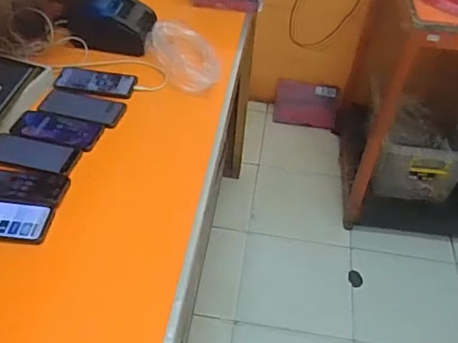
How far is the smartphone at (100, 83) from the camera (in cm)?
110.0
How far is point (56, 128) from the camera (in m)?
0.995
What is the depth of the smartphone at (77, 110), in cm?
103.4
